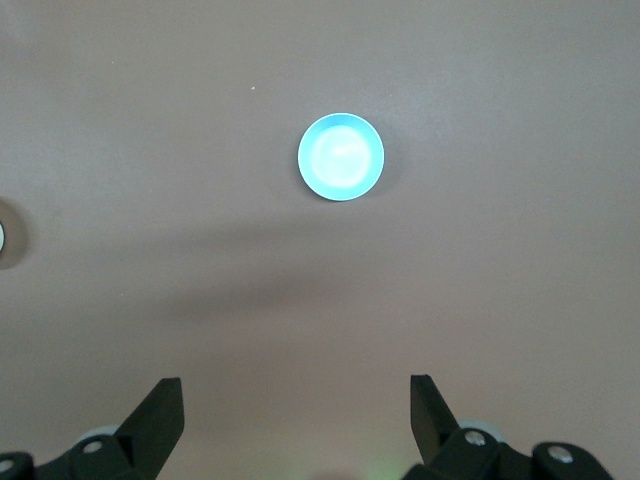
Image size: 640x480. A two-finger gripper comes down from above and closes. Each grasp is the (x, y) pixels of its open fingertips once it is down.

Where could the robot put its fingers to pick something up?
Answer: [[340, 135], [342, 102]]

